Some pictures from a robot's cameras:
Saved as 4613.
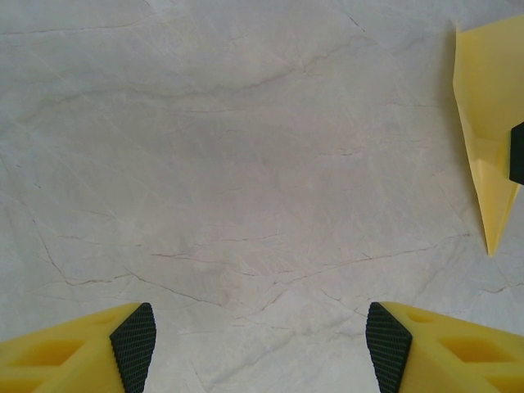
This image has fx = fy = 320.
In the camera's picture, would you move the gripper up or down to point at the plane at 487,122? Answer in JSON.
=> {"result": "up"}
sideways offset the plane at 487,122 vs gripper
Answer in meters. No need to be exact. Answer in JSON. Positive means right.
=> {"right_m": 0.19}
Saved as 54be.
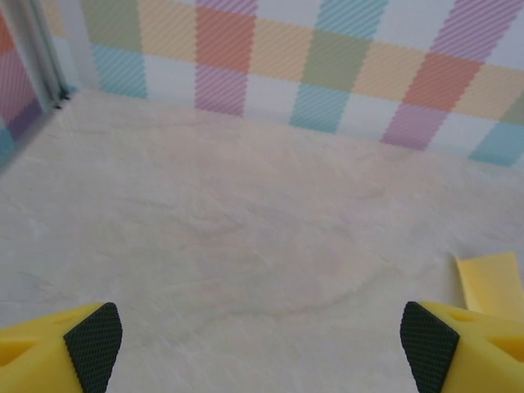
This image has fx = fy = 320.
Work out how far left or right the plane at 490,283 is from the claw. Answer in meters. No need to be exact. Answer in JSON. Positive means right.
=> {"right_m": 0.28}
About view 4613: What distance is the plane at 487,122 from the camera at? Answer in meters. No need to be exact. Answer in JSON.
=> {"result_m": 0.27}
